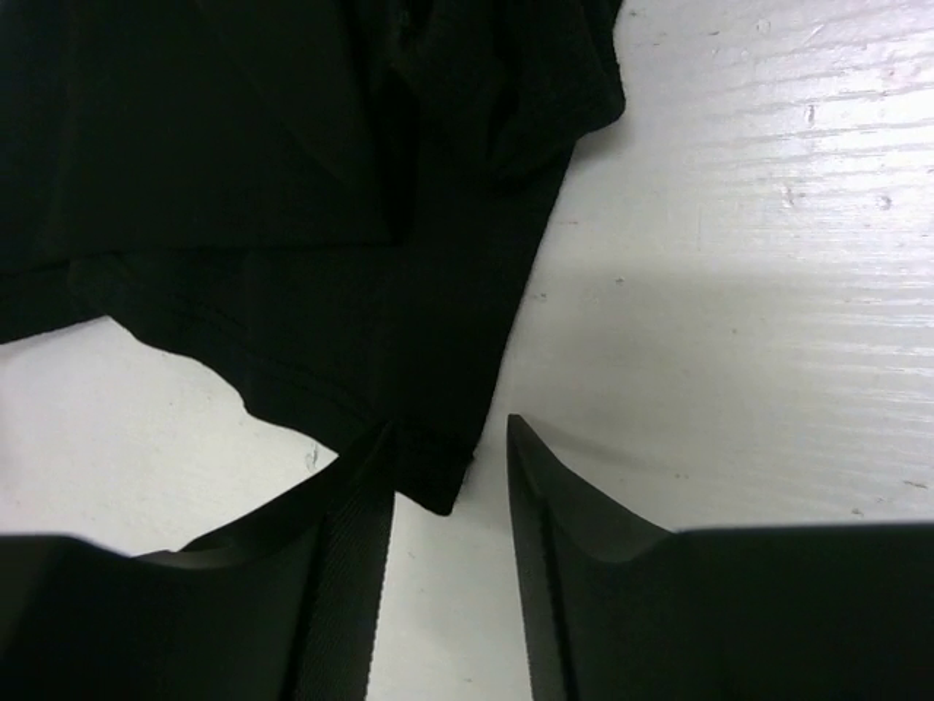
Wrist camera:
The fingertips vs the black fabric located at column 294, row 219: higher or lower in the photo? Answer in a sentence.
The fingertips are lower in the photo.
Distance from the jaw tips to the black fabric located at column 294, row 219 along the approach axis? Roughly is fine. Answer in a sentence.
Along where the gripper points, the separation between its tips and the black fabric located at column 294, row 219 is 0.05 m.
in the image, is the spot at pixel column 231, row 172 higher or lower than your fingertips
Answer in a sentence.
In the image, the spot at pixel column 231, row 172 appears higher than the fingertips.
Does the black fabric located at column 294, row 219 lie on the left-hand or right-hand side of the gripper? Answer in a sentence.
The black fabric located at column 294, row 219 lies to the gripper's left.
